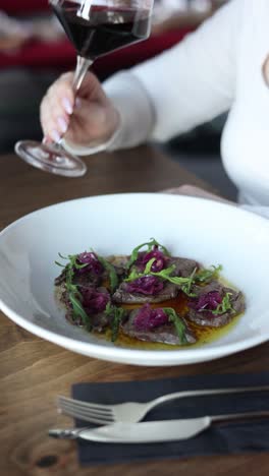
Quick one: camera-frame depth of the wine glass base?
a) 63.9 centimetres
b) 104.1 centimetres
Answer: b
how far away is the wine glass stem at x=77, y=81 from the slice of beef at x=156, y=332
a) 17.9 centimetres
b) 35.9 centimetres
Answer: b
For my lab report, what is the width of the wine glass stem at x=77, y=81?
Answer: 0.8 centimetres.
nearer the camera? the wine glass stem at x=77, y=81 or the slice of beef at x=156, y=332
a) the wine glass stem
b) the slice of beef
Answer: b
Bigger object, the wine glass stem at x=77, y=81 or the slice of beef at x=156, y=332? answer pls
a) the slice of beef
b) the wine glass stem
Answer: b
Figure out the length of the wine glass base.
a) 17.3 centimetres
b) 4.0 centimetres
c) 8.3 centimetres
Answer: c
